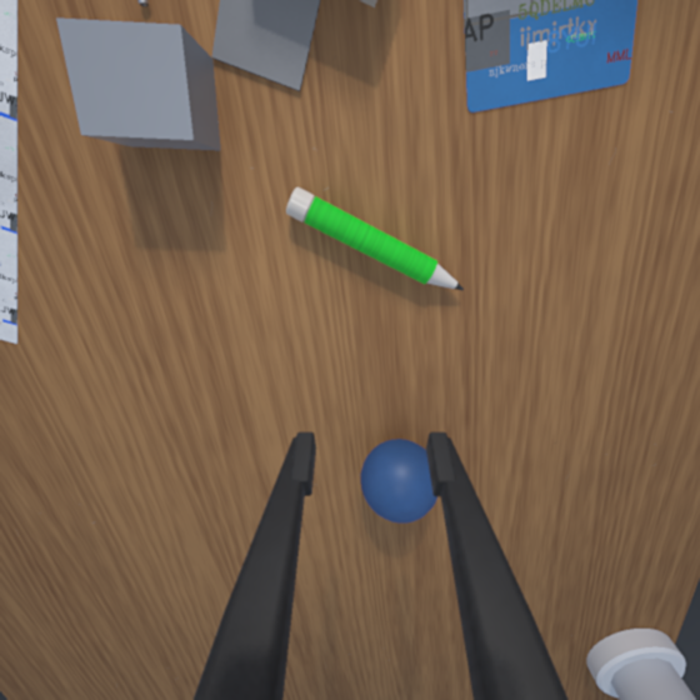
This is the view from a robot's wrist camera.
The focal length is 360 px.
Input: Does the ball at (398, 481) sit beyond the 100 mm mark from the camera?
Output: yes
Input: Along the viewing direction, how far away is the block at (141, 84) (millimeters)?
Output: 160 mm
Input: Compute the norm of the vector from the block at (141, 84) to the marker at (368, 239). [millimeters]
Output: 125 mm
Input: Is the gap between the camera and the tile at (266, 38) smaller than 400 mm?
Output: yes
